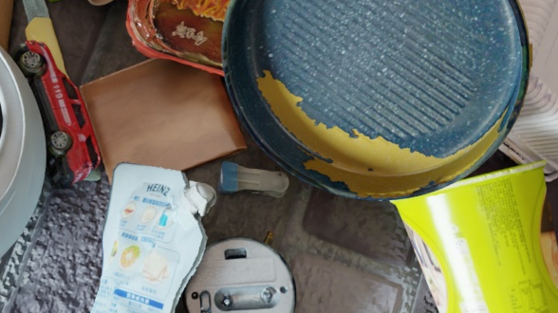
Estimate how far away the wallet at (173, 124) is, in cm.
71.3
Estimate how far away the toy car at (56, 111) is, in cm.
68.9
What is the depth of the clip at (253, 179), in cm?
69.1
